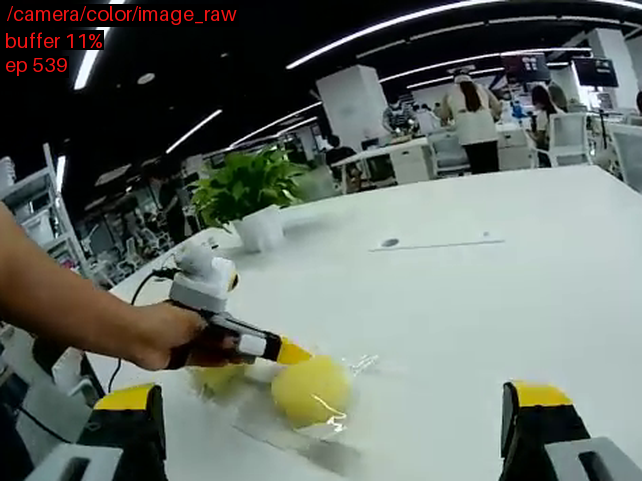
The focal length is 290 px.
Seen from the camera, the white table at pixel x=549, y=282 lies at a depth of 0.309 metres.
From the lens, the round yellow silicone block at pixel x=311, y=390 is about 0.250 metres away.
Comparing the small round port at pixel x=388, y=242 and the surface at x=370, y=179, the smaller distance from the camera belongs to the small round port at pixel x=388, y=242.
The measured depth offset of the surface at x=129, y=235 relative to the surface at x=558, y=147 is 3.356 metres.
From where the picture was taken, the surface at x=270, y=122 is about 5.777 metres away.
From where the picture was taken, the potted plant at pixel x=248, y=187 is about 0.755 metres away.
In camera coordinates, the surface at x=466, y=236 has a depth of 0.533 metres.
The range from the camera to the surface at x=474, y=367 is 0.248 metres.
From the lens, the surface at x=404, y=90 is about 5.978 metres away.
